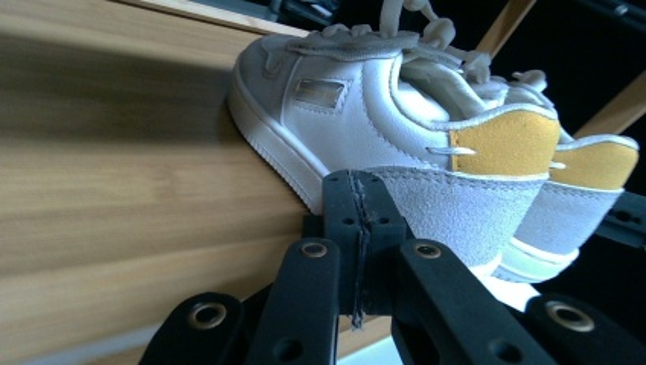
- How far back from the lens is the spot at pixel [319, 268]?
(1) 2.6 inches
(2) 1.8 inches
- 1
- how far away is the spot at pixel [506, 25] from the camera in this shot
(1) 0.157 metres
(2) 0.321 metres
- 2
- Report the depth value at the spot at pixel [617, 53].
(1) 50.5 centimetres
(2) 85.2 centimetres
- 2
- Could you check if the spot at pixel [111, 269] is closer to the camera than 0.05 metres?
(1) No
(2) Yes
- 1
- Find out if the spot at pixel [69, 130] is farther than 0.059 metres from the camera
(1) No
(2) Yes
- 2
